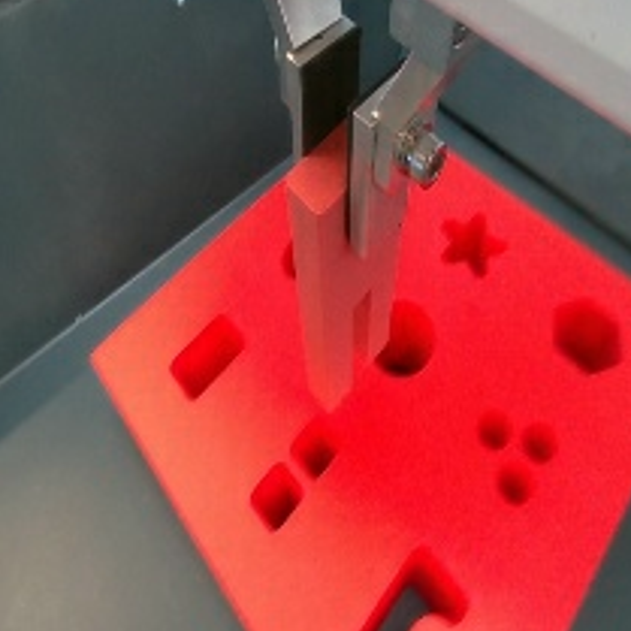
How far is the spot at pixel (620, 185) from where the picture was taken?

Approximately 31.9 centimeters

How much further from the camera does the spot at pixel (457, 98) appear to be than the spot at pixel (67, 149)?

Approximately 9.9 centimeters

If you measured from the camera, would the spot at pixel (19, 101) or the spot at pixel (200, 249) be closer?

The spot at pixel (19, 101)

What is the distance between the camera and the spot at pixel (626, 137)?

Approximately 31.5 centimeters

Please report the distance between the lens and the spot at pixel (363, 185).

Approximately 12.9 centimeters

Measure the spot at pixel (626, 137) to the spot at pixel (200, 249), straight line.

Approximately 30.8 centimeters

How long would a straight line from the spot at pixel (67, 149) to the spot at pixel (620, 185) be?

Approximately 36.8 centimeters

